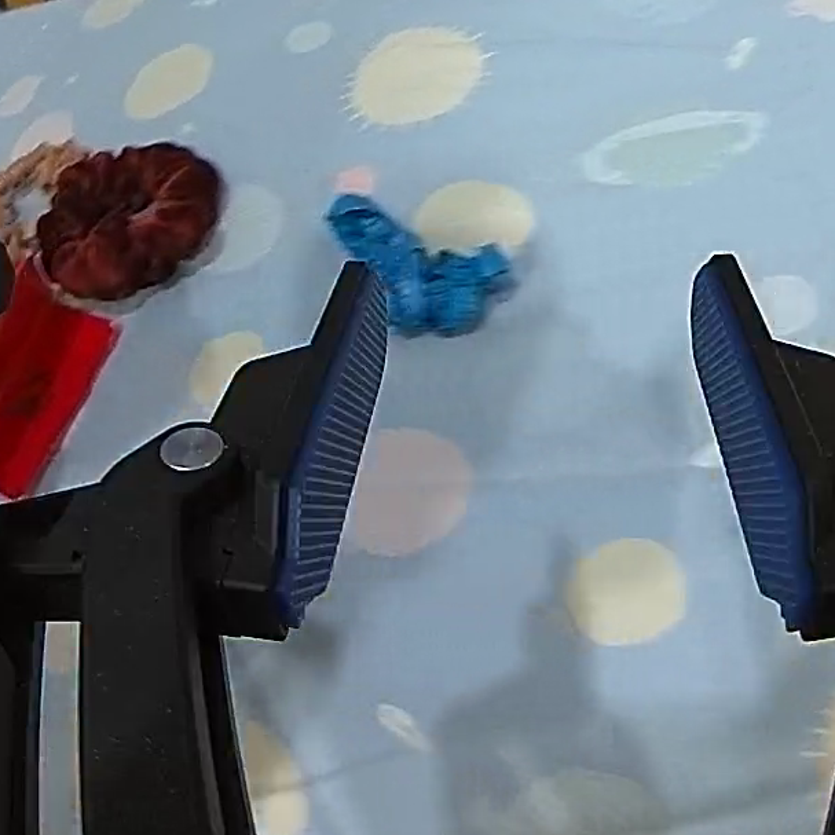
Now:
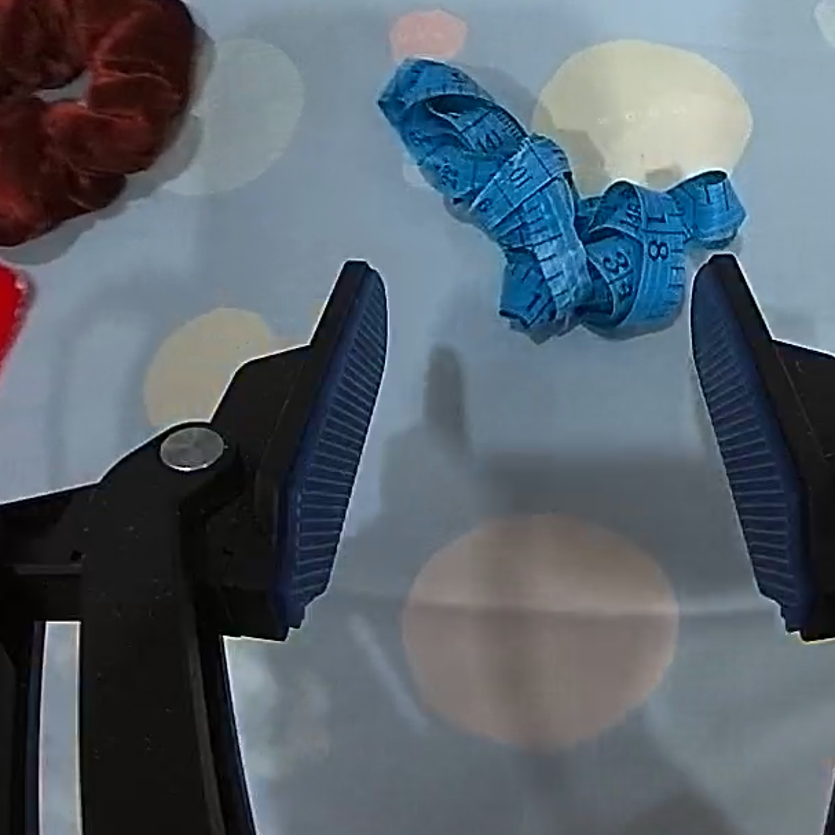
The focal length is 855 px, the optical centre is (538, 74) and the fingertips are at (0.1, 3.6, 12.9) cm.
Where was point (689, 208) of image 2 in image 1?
[481, 264]
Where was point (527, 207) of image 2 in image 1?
[396, 265]
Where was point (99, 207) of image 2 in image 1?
[162, 281]
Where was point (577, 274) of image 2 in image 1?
[420, 297]
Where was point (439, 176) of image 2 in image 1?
[354, 252]
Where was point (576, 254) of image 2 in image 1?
[420, 286]
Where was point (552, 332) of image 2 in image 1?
[414, 333]
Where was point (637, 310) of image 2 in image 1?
[451, 318]
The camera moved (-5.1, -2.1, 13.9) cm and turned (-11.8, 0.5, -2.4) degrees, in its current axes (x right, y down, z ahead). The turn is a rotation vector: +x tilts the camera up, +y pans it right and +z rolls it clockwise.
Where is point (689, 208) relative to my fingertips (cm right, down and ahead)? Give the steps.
In image 1: (481, 264)
Lens distortion: small
With the camera's turn undone = (481, 264) rotated by (11.8, -0.5, 2.4) degrees = (471, 82)
Disparity in x = 471 - 689 = -218 px
Pixels from centre = 471 - 538 = -67 px
Depth = (focal length · move right - pixels from centre · move ahead) / disparity = (855 · (-5.1) - (-67) · 13.9) / (-218) = (-4360.5 - (-931.3)) / (-218) = -3429.2 / (-218) = 15.7 cm
Right of the camera = (x - centre x) · depth / focal length = (689 - 538) · 15.7 / 855 = 2.8 cm
Down from the camera = (y - centre y) · depth / focal length = (208 - 74) · 15.7 / 855 = 2.5 cm
From the fingertips = (right, down, depth) - fingertips = (2.8, 2.5, 15.7) - (0.1, 3.6, 12.9) = (2.7, -1.1, 2.8) cm
If I closed now, would that point be between the fingertips? no
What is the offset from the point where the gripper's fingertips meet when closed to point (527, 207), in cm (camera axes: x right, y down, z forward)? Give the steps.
In image 1: (396, 265)
Lens distortion: small
With the camera's turn undone = (396, 265) rotated by (11.8, -0.5, 2.4) degrees = (388, 80)
Disparity in x = 388 - 527 = -139 px
Pixels from centre = 388 - 538 = -150 px
Depth = (focal length · move right - pixels from centre · move ahead) / disparity = (855 · (-5.1) - (-150) · 13.9) / (-139) = (-4360.5 - (-2085)) / (-139) = -2275.5 / (-139) = 16.4 cm
Right of the camera = (x - centre x) · depth / focal length = (527 - 538) · 16.4 / 855 = -0.2 cm
Down from the camera = (y - centre y) · depth / focal length = (207 - 74) · 16.4 / 855 = 2.6 cm
From the fingertips = (right, down, depth) - fingertips = (-0.2, 2.6, 16.4) - (0.1, 3.6, 12.9) = (-0.3, -1.0, 3.5) cm
If I closed now, would that point be between the fingertips? no
